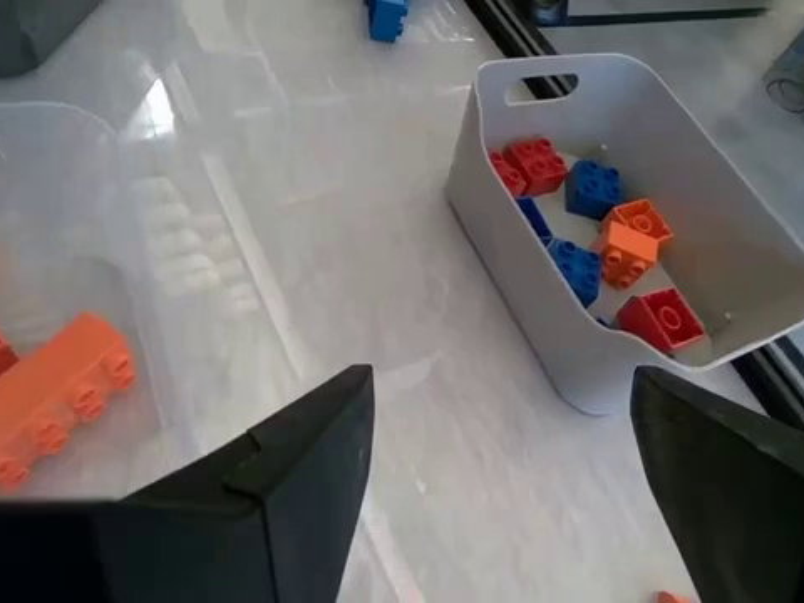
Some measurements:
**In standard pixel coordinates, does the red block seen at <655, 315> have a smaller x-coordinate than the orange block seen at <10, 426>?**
no

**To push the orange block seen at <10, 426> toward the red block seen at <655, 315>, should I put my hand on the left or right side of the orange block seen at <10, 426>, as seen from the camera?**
left

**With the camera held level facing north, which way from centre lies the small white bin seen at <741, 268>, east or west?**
east

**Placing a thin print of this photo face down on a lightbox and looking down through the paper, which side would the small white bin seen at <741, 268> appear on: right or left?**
left

